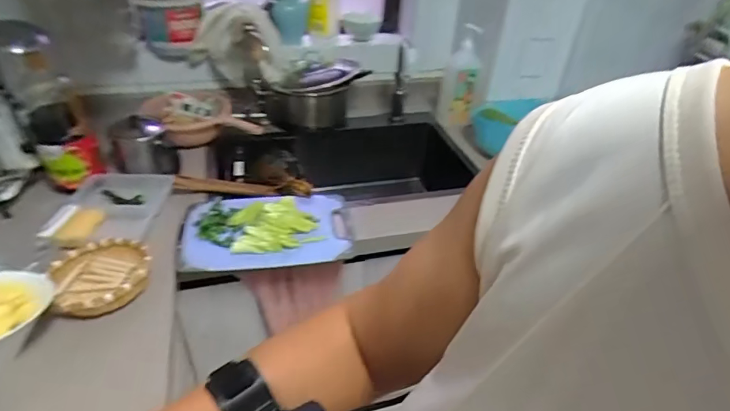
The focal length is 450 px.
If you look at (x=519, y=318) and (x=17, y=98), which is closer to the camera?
(x=519, y=318)

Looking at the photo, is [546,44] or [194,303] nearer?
[194,303]

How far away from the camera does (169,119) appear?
116.3 centimetres

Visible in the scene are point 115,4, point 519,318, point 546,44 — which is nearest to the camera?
point 519,318

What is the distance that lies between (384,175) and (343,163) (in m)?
0.157

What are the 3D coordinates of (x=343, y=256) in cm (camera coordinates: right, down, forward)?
(-4.2, 9.8, 87.5)

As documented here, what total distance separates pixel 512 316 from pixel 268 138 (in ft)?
3.452

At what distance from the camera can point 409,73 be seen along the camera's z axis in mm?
1277

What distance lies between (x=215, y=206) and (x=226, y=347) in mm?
293

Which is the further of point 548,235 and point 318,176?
point 318,176

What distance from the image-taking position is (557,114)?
8.99 inches

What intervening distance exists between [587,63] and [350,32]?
69.2 cm

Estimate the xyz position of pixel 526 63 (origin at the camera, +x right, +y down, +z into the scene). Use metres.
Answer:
(0.438, -0.385, 1.229)

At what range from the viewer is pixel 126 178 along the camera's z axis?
37.42 inches

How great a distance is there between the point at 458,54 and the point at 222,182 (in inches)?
27.75

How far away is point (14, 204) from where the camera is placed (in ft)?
3.004

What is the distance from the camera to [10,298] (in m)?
0.651

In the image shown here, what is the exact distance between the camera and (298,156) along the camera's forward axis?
125.9 cm

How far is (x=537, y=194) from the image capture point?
0.221 metres

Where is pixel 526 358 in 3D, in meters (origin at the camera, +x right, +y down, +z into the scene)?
(0.071, 0.068, 0.200)

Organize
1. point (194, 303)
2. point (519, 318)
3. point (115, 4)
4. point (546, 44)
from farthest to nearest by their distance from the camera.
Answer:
point (546, 44), point (115, 4), point (194, 303), point (519, 318)

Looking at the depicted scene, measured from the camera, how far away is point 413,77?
1.336m

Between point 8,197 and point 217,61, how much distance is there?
583 mm
